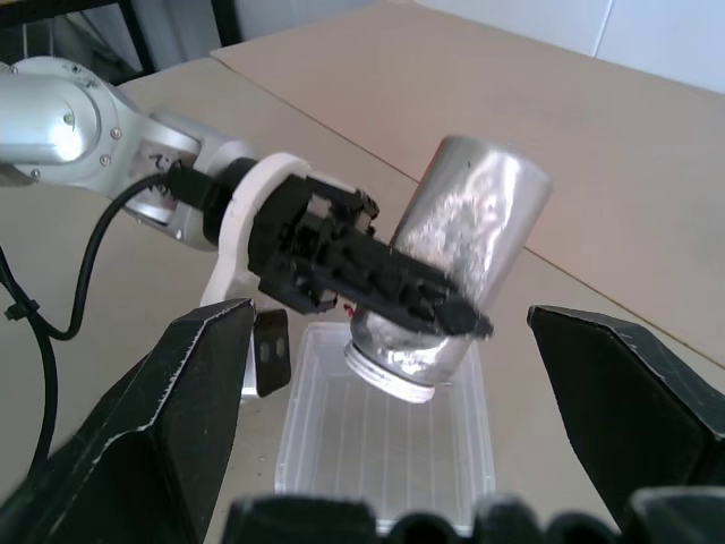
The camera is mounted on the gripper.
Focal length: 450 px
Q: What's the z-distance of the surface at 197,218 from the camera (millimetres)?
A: 215 millimeters
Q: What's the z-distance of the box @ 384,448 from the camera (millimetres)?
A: 264 millimeters
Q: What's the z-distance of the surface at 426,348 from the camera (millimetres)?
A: 184 millimeters
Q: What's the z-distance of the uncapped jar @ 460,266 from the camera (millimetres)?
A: 184 millimeters
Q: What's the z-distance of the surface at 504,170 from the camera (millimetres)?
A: 178 millimeters
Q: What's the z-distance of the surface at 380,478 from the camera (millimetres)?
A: 253 millimeters
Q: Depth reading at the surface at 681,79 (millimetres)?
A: 583 millimeters
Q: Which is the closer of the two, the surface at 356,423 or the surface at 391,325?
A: the surface at 391,325
